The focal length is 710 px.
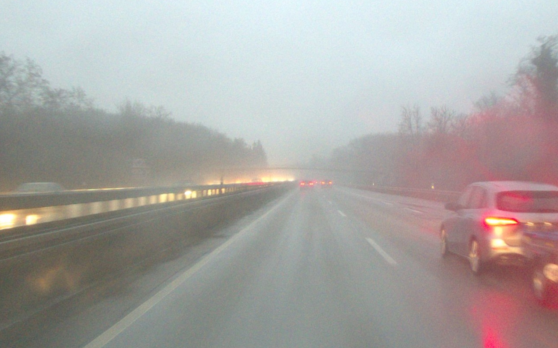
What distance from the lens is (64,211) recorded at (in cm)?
1201

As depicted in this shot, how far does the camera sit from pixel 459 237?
43.1ft

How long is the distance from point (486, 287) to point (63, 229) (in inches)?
270

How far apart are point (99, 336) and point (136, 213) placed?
34.4 ft

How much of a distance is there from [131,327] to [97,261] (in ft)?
15.3

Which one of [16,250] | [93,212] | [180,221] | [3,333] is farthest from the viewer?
[180,221]

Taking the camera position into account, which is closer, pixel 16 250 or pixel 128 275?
pixel 16 250

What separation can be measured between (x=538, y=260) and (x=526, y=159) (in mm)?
1375

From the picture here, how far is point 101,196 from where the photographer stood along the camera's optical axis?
13.4 m

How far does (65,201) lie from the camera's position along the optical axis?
1129 cm

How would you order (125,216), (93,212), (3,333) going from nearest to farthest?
1. (3,333)
2. (93,212)
3. (125,216)

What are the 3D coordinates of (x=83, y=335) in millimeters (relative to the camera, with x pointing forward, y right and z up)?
(7016, -1891, -1497)

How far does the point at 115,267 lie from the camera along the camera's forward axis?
10.6m

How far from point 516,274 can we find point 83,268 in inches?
242

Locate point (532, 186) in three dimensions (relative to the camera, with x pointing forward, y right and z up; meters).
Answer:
(10.04, 3.67, -0.17)

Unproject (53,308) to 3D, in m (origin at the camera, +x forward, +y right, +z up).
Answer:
(8.07, -2.50, -1.43)

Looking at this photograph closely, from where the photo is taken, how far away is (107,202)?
1459 centimetres

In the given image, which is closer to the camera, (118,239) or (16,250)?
(16,250)

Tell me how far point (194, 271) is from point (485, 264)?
479cm

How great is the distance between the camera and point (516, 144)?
9951mm

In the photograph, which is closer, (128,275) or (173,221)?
(128,275)

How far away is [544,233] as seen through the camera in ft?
32.5

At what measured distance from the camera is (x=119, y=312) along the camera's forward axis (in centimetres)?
835
